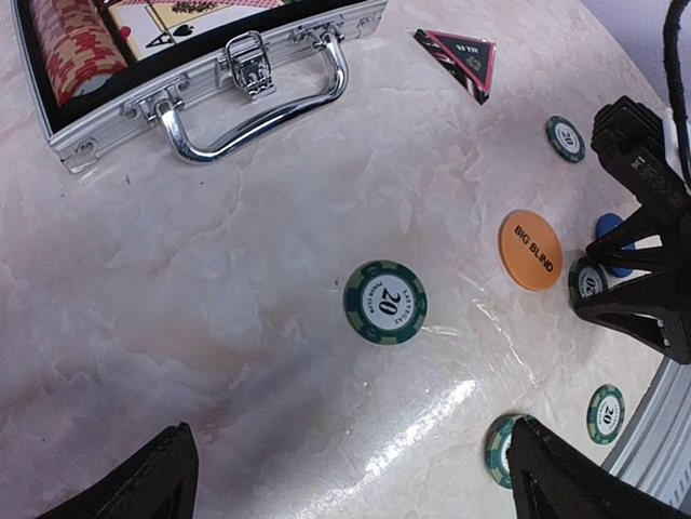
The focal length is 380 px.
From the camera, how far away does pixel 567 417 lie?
189mm

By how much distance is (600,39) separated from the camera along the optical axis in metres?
0.333

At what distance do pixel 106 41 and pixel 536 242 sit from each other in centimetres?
25.8

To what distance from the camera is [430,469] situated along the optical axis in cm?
16.3

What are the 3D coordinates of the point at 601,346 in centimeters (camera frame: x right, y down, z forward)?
(16.8, 5.7, 20.9)

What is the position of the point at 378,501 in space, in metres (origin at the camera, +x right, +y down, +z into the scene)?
(0.015, 0.112, 0.154)

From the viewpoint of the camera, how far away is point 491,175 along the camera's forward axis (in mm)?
218

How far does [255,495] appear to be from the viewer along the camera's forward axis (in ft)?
0.465

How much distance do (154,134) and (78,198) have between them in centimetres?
5.1

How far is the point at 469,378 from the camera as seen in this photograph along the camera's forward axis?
18.0 cm

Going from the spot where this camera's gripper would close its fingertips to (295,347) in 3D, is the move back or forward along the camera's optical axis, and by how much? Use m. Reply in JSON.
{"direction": "forward", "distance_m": 0.070}

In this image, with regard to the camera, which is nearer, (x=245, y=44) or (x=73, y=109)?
(x=73, y=109)

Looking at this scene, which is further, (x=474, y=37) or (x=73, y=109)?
(x=474, y=37)

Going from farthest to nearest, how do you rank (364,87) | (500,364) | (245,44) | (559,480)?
(364,87)
(500,364)
(245,44)
(559,480)

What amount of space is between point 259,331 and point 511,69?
0.263 m

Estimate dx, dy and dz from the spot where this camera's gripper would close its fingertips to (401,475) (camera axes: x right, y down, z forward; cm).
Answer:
(2.4, 5.0, 6.5)

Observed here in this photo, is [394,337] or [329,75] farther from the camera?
[329,75]

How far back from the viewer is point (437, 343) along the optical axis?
18.1 centimetres

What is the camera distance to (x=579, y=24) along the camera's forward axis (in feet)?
1.070

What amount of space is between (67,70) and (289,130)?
0.387ft

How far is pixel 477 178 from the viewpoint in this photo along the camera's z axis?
214 mm

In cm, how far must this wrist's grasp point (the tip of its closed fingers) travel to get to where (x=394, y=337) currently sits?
8.3

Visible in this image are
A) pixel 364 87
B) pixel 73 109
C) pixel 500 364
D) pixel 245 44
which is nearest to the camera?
pixel 73 109

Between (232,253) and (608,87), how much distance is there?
387 millimetres

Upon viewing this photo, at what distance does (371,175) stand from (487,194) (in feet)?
0.236

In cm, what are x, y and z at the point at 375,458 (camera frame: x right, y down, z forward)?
(1.3, 9.1, 15.9)

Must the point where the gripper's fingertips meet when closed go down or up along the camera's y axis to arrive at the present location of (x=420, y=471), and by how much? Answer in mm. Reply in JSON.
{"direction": "down", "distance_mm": 51}
